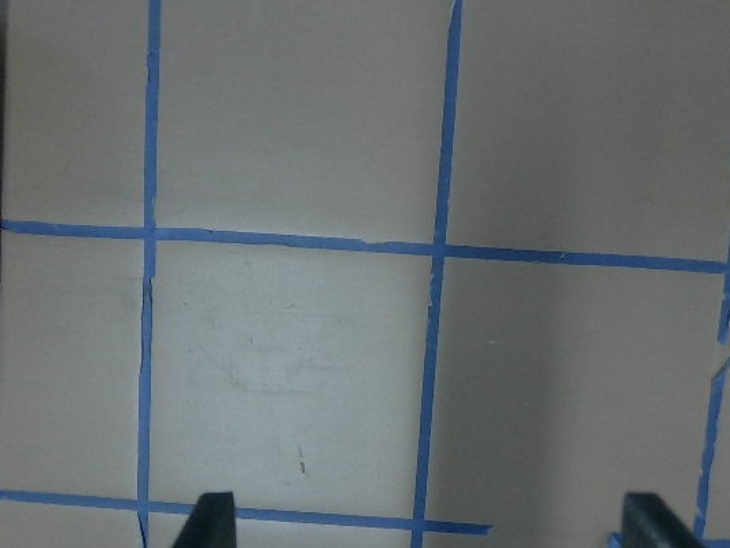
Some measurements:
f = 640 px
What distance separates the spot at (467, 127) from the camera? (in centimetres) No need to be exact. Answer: 50cm
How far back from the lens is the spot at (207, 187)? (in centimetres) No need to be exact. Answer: 51cm
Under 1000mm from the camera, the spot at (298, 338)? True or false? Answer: true
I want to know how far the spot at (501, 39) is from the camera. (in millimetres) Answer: 485mm
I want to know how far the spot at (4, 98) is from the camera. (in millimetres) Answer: 510mm
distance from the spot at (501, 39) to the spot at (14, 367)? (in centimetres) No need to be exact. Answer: 48cm
